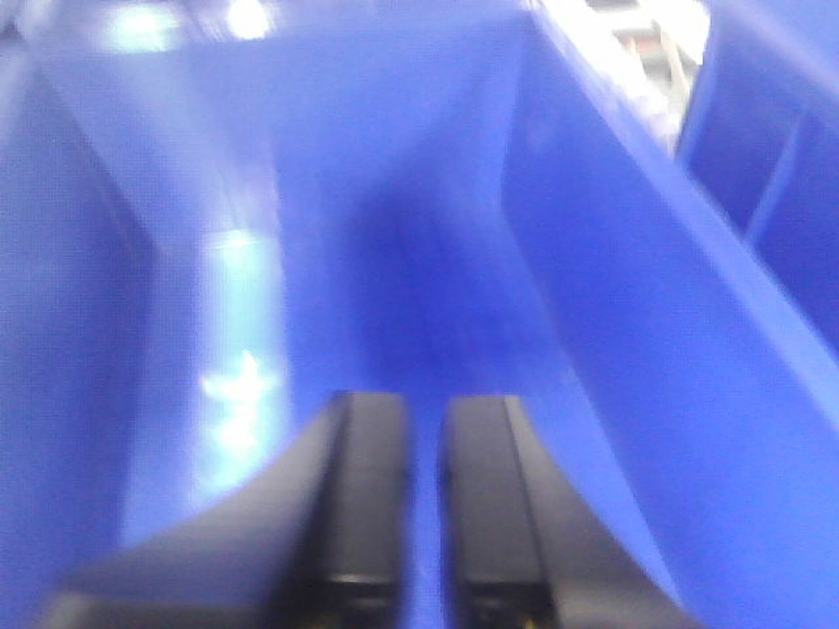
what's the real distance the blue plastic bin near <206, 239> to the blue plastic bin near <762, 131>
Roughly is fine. 16 in
